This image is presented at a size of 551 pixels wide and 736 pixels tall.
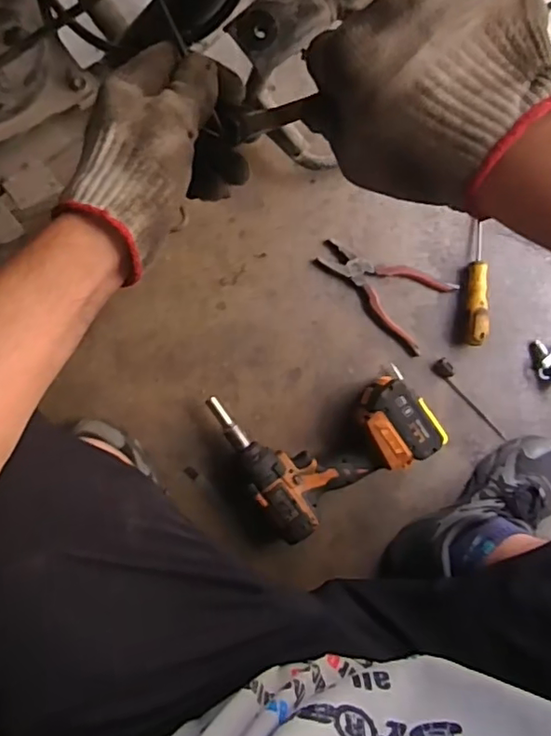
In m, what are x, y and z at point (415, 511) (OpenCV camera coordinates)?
(0.201, 0.206, 0.815)

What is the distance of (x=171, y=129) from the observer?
0.291m

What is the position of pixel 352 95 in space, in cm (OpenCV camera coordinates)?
(3.5, -12.3, 25.7)

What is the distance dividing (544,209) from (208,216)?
1.846 feet

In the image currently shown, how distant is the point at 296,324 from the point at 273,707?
1.672ft

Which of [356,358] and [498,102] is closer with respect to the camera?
[498,102]

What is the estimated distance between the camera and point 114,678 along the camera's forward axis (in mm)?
363

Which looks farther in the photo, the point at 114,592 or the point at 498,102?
the point at 114,592

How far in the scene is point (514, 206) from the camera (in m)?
0.245

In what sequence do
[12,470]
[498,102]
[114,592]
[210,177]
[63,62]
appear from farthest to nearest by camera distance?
[63,62] > [114,592] > [210,177] > [12,470] > [498,102]

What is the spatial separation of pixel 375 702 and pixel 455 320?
0.588 metres

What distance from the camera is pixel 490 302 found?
2.639 feet

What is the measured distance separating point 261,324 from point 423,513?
0.359 metres

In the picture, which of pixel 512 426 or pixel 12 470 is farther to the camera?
pixel 512 426

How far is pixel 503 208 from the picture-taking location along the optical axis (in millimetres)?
248

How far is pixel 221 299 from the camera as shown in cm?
76.4

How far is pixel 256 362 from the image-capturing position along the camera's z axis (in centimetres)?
77.6

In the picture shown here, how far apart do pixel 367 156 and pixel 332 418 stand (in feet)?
1.798

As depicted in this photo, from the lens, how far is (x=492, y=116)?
0.236 m

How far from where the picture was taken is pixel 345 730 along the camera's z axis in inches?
11.88

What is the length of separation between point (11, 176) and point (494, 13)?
43.9 cm

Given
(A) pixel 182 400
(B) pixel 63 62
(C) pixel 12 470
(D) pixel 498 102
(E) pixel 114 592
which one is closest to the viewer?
(D) pixel 498 102

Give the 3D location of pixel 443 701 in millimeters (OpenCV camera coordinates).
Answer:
(95, 188, 320)
